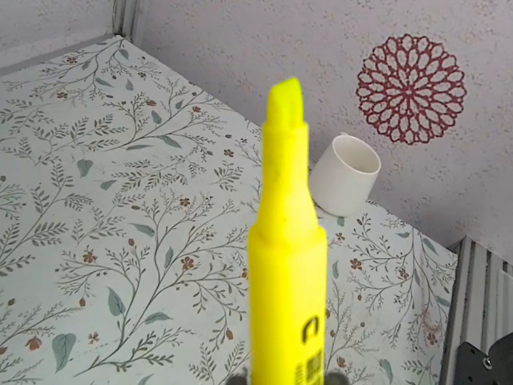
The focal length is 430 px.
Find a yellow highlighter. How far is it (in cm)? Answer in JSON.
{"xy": [286, 234], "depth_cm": 7.4}
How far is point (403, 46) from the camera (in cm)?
65.7
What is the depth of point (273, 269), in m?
0.074
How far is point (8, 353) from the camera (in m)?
0.379
